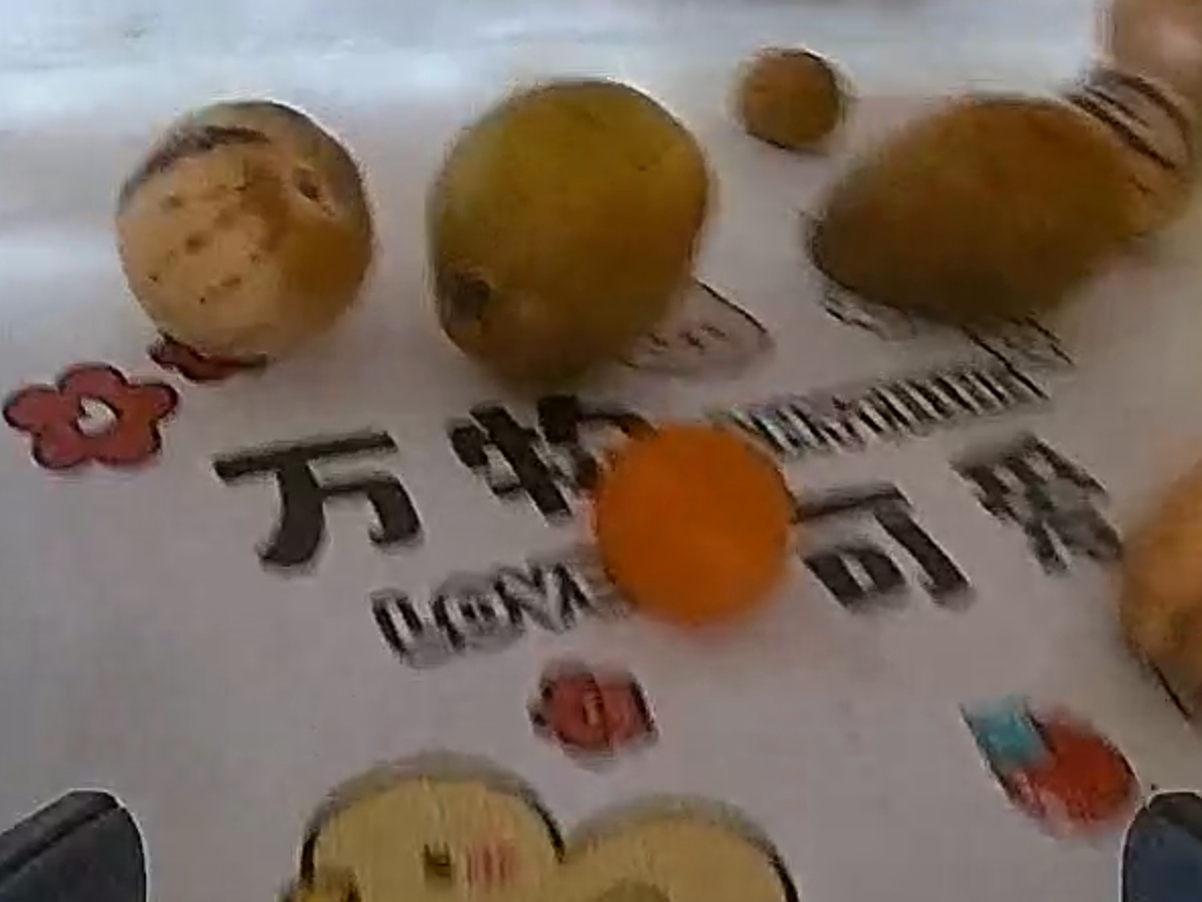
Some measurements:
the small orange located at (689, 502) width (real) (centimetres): 3
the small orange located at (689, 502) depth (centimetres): 25
